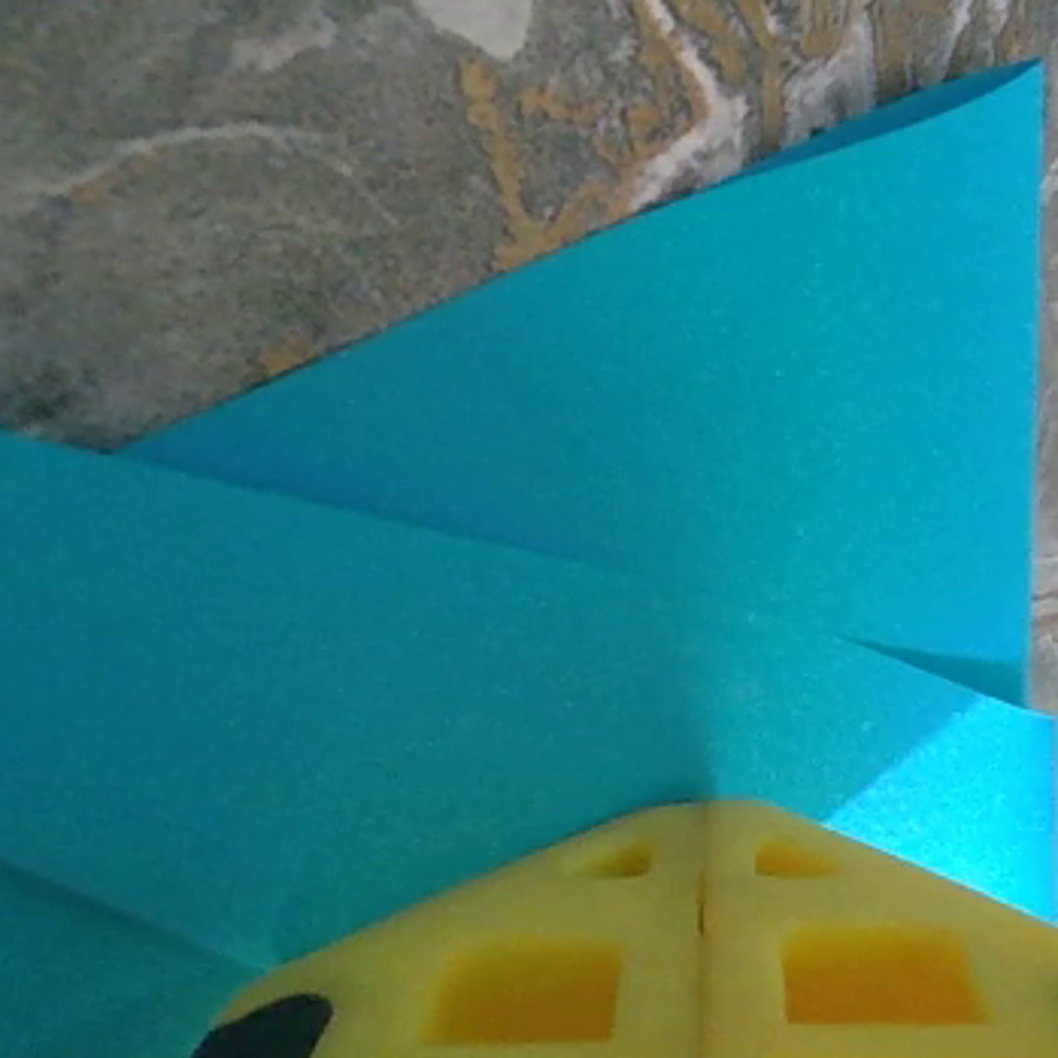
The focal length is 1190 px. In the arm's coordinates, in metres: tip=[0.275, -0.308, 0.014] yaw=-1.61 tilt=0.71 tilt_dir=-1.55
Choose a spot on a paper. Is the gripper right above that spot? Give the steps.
Paper: at (598, 477)
Going straight down, the gripper lands at: (682, 861)
Error right in the image ≈ -0.007 m
Error up in the image ≈ 0.037 m
Image right, in the arm's axes = (cos(yaw), sin(yaw)) = (cos(-1.61), sin(-1.61)) = (-0.039, -0.999)
Image up, in the arm's axes = (-sin(yaw), cos(yaw)) = (0.999, -0.039)
Move = error right × image right + error up × image up = -0.007 × (-0.039, -0.999) + 0.037 × (0.999, -0.039) = (0.037, 0.006) m
Target = tip + move = (0.275, -0.308) + (0.037, 0.006) = (0.312, -0.302) m
Length of the move = √(0.037² + 0.006²) = 0.037 m
Lined up (within 0.02 m)? 0.037 ≥ 0.02, so no
